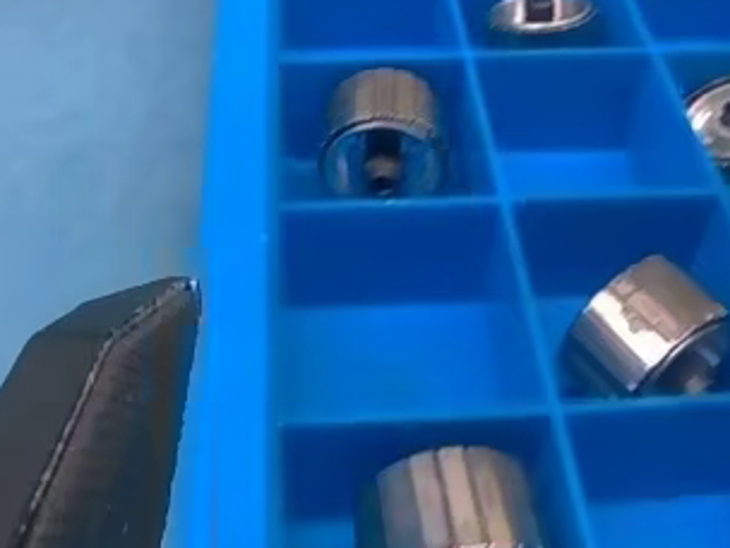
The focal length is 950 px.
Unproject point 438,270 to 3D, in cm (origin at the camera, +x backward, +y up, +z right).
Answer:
(-22.5, 0.1, 1.7)

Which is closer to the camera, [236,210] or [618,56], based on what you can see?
[236,210]

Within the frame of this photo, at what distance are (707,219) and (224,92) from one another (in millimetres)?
118

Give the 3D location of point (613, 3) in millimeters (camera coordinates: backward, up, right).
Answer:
(-283, 84, 77)

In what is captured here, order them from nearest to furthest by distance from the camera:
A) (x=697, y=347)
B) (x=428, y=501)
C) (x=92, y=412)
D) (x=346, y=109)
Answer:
1. (x=92, y=412)
2. (x=428, y=501)
3. (x=697, y=347)
4. (x=346, y=109)

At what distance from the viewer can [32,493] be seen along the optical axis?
66mm

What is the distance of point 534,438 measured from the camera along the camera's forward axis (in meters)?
0.179

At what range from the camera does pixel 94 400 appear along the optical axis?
0.075 m

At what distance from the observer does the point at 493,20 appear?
0.286 m

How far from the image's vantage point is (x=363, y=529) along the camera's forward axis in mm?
174

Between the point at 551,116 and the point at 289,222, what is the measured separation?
96 mm

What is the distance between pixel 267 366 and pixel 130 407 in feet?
0.264

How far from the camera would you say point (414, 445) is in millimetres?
177

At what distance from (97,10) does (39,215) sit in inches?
4.20

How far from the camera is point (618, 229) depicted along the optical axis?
222 millimetres

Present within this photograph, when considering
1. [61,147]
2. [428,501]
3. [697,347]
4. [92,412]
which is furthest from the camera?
[61,147]

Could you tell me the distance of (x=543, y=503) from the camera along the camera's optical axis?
6.99 inches

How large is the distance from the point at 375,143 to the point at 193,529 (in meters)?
0.128

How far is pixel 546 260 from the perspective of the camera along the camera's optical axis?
0.742 feet

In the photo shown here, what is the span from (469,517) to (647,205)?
0.093m

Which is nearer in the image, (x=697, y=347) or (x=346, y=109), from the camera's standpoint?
(x=697, y=347)

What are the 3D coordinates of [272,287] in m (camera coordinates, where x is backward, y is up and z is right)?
(-0.181, -0.002, -0.018)
